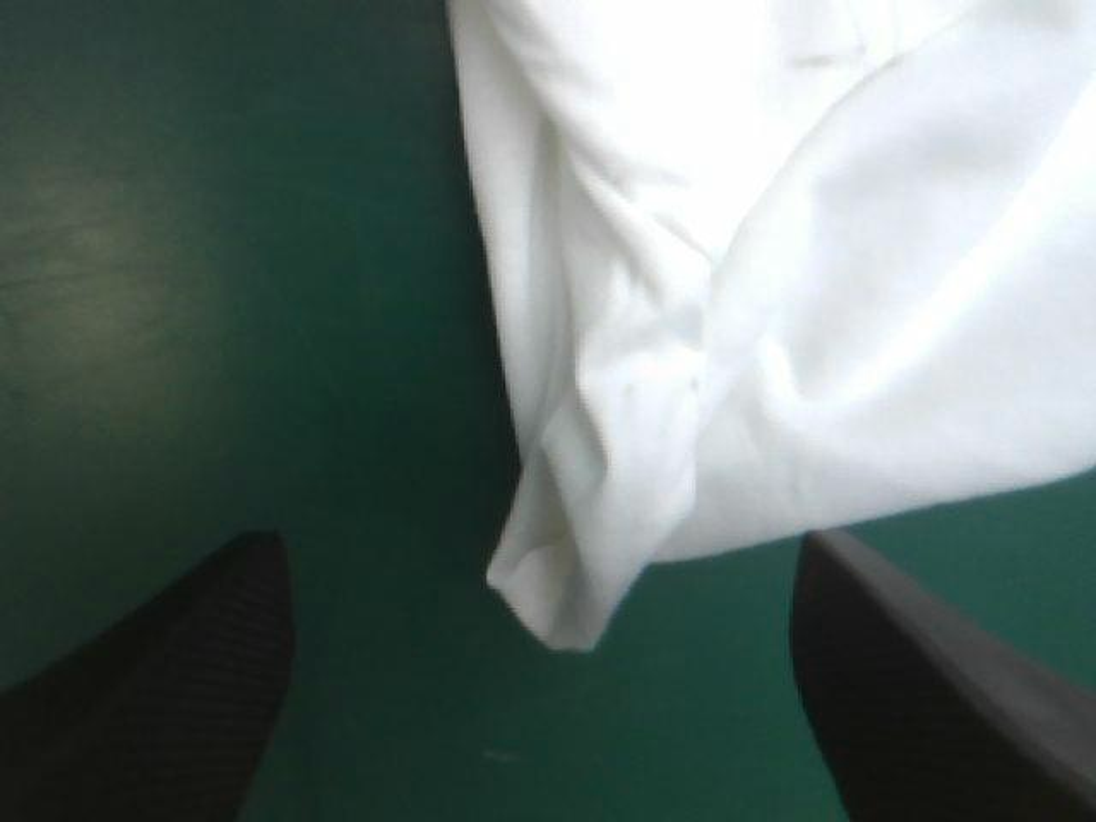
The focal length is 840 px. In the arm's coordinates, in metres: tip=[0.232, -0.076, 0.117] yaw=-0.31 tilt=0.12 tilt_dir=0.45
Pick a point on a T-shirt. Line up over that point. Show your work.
T-shirt: at (565, 591)
Going straight down, the gripper lands at: (538, 519)
Gap right in the picture ≈ 0.003 m
Gap up in the picture ≈ -0.010 m
Picture right, in the arm's axes = (cos(yaw), sin(yaw)) = (cos(-0.31), sin(-0.31)) = (0.952, -0.305)
Picture up, in the arm's axes = (-sin(yaw), cos(yaw)) = (0.305, 0.952)
Move = gap right × picture right + gap up × picture up = 0.003 × (0.952, -0.305) + (-0.010) × (0.305, 0.952) = (0.000, -0.010) m
Goal = tip + move = (0.232, -0.076) + (0.000, -0.010) = (0.232, -0.086) m
Length of the move = √(0.000² + (-0.010)²) = 0.010 m
Lined up before moving (within 0.02 m)? 0.010 < 0.02, so yes
